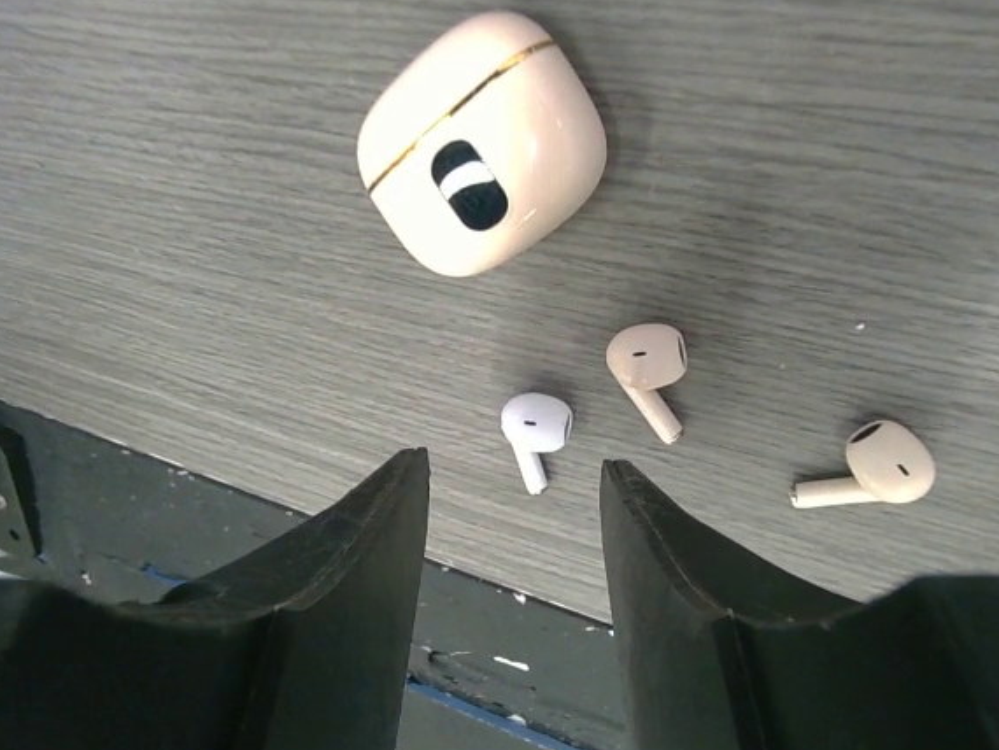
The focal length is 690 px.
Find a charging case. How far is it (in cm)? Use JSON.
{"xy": [481, 144], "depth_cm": 13.5}
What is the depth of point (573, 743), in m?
0.233
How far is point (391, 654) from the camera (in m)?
0.111
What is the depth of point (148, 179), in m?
0.202
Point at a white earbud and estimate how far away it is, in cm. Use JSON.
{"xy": [535, 419], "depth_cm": 17.2}
